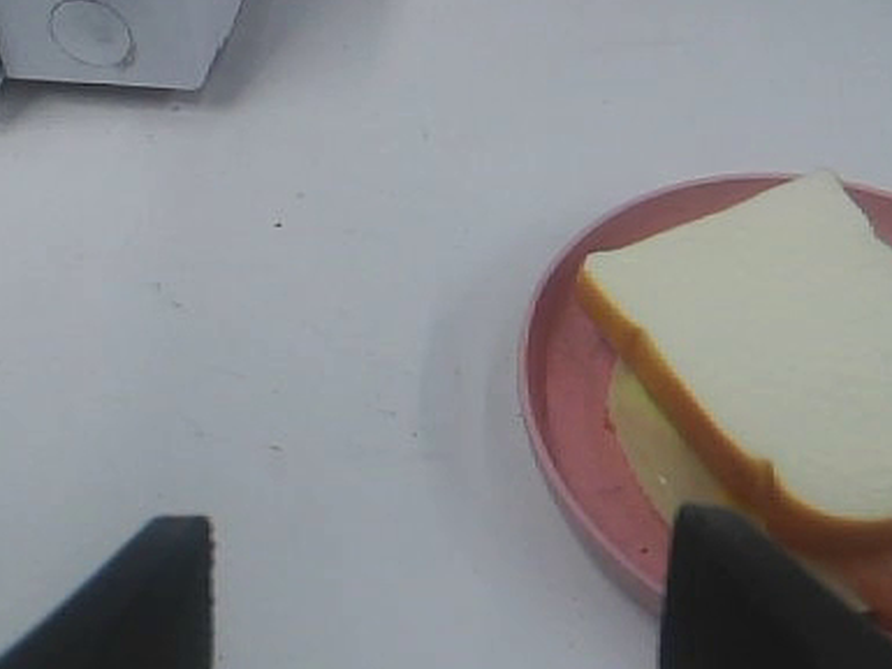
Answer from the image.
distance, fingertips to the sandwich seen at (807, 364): 27.3 centimetres
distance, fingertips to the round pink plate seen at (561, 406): 29.6 centimetres
